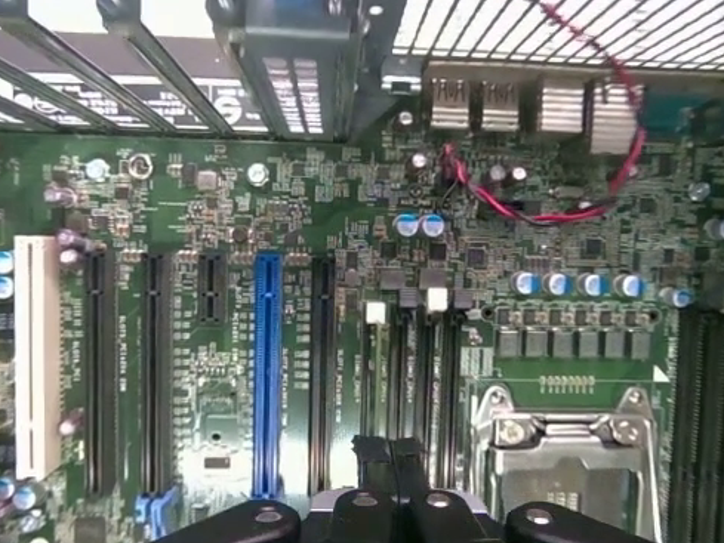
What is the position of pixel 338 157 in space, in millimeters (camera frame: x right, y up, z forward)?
(-9, 42, 219)

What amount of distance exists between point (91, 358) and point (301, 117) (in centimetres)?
11.6

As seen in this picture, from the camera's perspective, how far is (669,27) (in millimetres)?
151

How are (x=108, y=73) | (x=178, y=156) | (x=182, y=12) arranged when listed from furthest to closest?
(x=178, y=156) > (x=108, y=73) > (x=182, y=12)

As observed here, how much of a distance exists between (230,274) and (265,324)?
0.080 feet

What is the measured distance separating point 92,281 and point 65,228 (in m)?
0.023

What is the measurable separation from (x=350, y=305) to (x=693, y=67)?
0.140m

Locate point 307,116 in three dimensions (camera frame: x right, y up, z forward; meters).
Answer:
(-0.017, 0.048, 0.180)

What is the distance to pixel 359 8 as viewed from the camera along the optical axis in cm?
11.0

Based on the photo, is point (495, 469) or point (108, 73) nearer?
point (108, 73)

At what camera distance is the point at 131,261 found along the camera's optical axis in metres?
0.216

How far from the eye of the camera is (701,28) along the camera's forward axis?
0.498 feet

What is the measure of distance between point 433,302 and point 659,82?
0.347ft

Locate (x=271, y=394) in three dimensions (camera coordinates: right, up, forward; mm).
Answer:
(-33, -45, 213)

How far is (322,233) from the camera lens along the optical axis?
219 millimetres

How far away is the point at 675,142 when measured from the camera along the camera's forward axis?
0.737ft

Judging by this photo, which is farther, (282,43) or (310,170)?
(310,170)

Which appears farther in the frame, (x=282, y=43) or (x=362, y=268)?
(x=362, y=268)

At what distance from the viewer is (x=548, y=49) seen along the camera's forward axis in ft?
0.565

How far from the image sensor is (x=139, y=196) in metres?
0.215

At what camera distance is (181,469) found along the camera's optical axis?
0.220 m

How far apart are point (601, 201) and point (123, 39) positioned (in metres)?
0.177

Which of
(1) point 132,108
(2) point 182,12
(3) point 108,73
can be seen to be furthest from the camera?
(1) point 132,108
